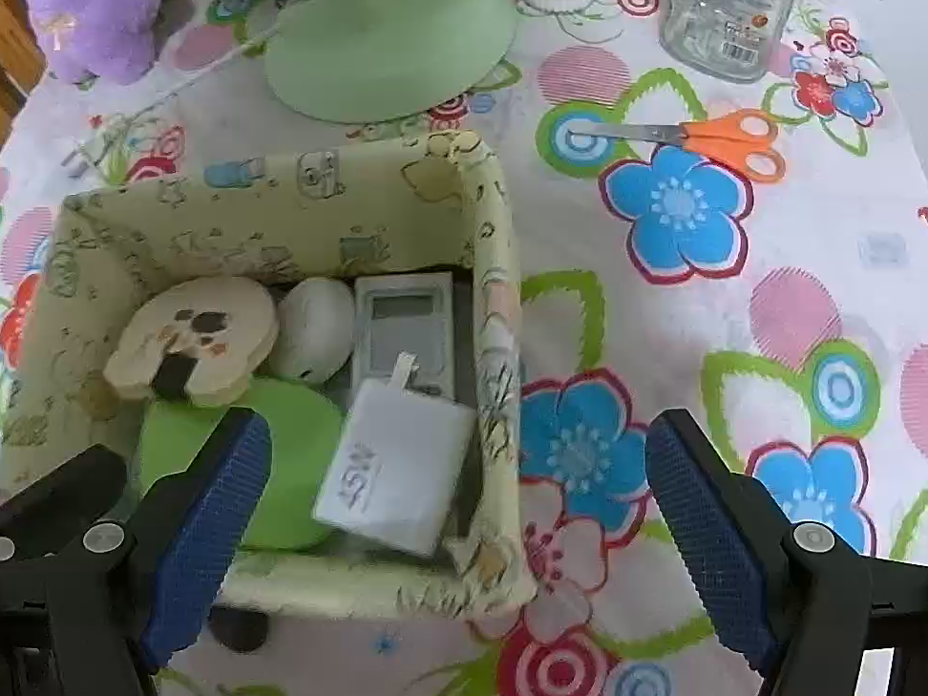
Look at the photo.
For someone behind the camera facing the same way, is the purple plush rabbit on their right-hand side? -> No
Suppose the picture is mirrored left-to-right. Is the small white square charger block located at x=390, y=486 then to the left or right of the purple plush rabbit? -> Left
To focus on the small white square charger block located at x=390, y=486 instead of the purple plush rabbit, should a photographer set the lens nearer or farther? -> Nearer
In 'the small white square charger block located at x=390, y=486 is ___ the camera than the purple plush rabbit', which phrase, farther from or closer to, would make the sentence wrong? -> Farther from
